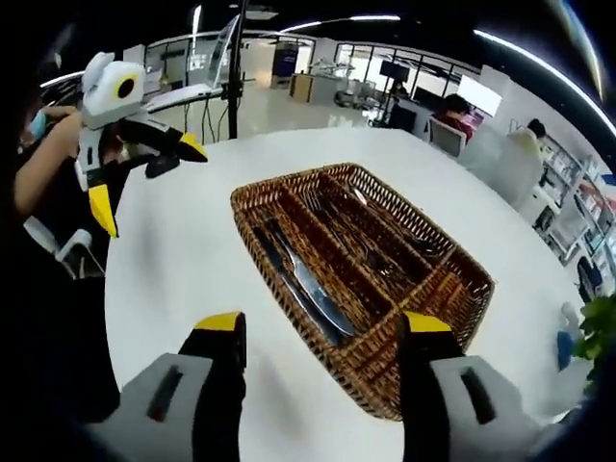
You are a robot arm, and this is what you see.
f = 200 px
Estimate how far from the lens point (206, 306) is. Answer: Roughly 20.1 cm.
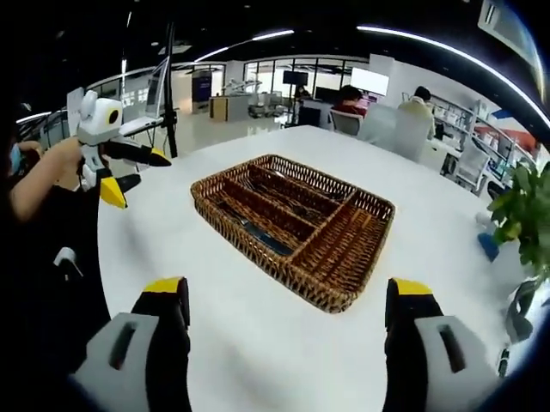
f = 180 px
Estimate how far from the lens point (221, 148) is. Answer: Roughly 67.1 cm.
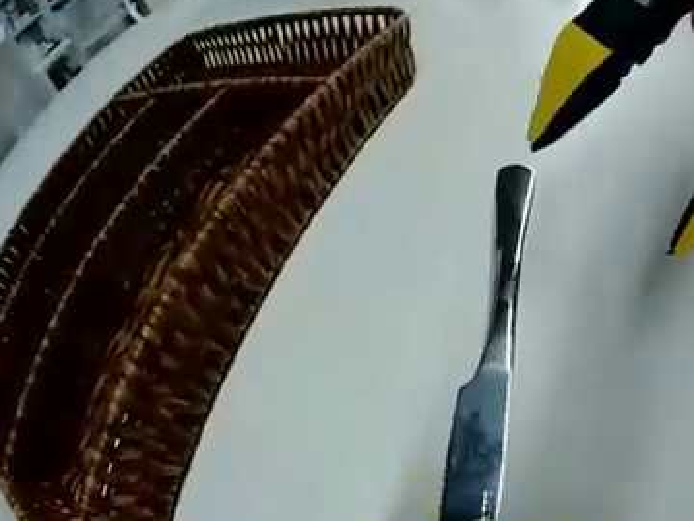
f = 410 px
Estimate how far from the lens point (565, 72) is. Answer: Roughly 11.9 cm.
